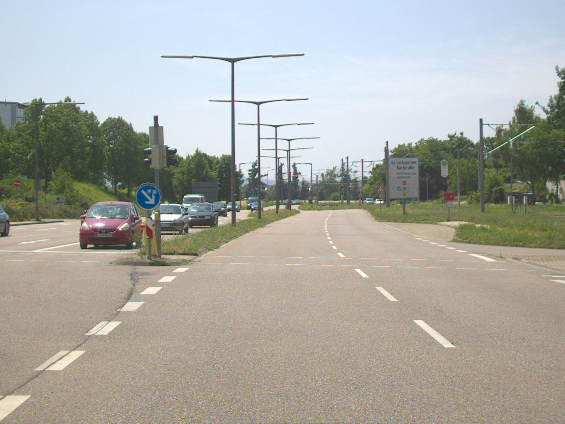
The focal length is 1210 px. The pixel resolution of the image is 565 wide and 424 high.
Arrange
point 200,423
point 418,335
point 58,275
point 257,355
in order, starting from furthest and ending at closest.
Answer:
point 58,275 > point 418,335 > point 257,355 > point 200,423

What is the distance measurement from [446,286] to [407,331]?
7529 mm

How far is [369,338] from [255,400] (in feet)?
14.4

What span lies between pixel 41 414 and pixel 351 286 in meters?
13.2

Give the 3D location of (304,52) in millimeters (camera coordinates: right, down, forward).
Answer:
(1151, -8138, 62112)

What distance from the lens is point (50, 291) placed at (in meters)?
20.0

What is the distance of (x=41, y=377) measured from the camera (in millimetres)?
10517

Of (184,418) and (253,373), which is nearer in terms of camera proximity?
(184,418)

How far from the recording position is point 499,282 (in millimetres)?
22773

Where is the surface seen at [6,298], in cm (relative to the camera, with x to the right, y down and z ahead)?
(-428, 133, 1880)

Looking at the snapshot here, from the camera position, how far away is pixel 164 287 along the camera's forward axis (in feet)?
69.8

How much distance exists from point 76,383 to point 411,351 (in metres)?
3.73

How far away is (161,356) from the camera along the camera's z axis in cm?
1202

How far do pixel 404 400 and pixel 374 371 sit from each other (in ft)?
5.07

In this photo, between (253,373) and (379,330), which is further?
(379,330)

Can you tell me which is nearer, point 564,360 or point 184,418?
point 184,418

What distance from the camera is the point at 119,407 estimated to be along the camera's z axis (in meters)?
9.02

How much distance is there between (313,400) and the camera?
9.30 meters

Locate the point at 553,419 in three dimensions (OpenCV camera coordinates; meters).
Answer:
(1.91, 1.46, 8.51)

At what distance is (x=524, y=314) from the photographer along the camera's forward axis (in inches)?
650

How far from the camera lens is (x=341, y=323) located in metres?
15.3

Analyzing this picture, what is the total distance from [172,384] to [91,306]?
7.71 meters

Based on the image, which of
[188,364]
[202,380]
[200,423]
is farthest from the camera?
[188,364]
